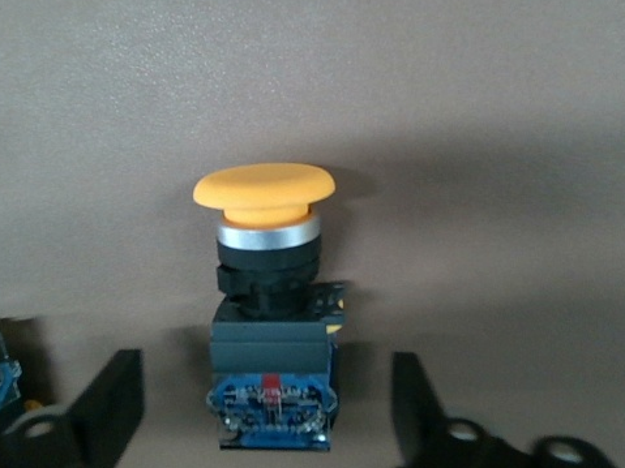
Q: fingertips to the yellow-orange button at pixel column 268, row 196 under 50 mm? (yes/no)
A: No.
